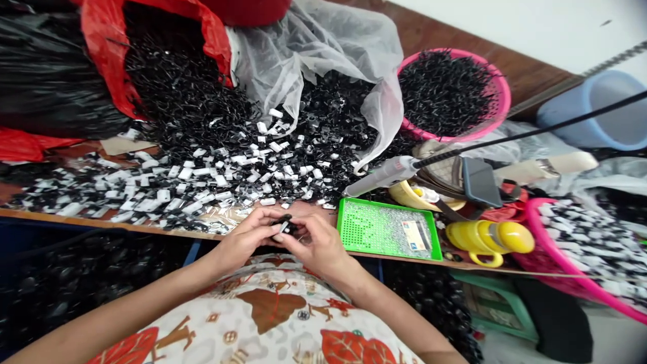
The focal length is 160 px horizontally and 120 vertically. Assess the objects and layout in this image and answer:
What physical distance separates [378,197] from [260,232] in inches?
12.68

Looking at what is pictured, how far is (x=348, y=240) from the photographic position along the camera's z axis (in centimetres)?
37.0

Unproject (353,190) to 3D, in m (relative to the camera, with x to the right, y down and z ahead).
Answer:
(0.060, 0.022, 0.338)

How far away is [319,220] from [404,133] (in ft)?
1.381

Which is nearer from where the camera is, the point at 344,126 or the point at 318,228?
the point at 318,228

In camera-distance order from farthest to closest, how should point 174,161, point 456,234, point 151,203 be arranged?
1. point 456,234
2. point 174,161
3. point 151,203

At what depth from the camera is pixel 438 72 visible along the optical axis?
0.449m

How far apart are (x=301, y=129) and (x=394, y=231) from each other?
0.408 m

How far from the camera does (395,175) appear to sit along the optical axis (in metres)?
0.230

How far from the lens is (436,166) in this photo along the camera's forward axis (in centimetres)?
40.5

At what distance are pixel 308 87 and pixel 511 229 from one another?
664mm

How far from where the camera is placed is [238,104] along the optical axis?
14.20 inches

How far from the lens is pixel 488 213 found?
45.7 centimetres

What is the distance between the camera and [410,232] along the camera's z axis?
41.5 centimetres

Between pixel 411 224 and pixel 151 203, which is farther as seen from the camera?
pixel 411 224

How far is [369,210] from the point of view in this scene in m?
0.422

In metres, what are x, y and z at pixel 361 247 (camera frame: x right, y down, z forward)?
(0.085, 0.195, 0.370)

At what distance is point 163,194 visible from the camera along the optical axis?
28.6 centimetres

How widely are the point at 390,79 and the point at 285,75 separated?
9.56 inches

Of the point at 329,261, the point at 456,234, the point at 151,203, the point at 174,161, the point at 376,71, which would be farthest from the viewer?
the point at 456,234

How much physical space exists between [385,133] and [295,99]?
0.235m

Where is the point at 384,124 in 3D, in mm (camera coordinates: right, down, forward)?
(144, -181, 394)

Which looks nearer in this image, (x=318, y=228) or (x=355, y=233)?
(x=318, y=228)
